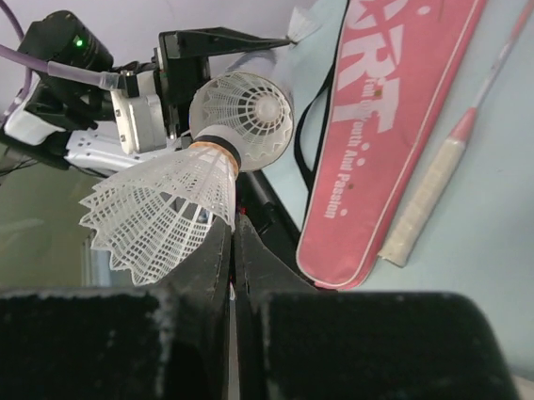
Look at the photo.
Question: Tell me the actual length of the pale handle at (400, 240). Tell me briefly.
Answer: close to 16 cm

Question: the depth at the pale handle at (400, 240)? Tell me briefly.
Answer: Looks like 43 cm.

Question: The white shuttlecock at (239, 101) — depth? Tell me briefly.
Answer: Roughly 25 cm from the viewpoint.

